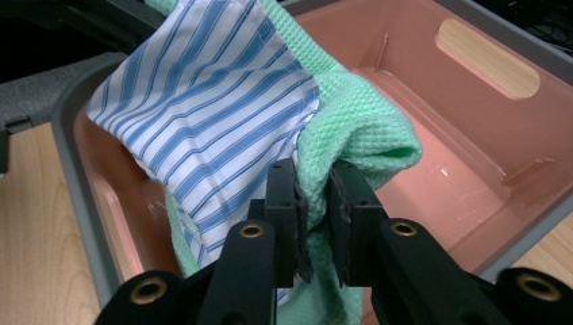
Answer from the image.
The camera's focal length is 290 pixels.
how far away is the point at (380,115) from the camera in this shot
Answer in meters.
Close to 0.091 meters.
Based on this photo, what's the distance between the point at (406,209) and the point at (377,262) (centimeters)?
They're about 15.9 centimeters apart.
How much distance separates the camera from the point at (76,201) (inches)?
It's 4.9 inches away.
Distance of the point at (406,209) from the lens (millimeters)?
Somewhere near 215 millimeters.
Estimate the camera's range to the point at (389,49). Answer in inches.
The camera is 10.8 inches from the point at (389,49).
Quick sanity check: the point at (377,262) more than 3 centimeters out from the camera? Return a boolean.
True
